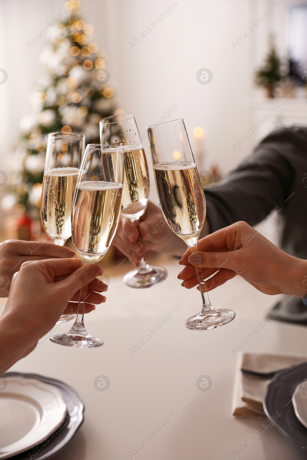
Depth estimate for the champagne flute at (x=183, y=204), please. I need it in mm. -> 664 mm.
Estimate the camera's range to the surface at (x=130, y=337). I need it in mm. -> 833 mm.
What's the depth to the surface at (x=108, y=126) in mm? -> 748 mm.
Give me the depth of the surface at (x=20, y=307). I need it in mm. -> 632 mm.
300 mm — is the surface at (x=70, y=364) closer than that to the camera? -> No.
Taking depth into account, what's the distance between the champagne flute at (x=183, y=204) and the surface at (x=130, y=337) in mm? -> 245 mm.
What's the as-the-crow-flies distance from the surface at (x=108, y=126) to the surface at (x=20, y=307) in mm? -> 243 mm.
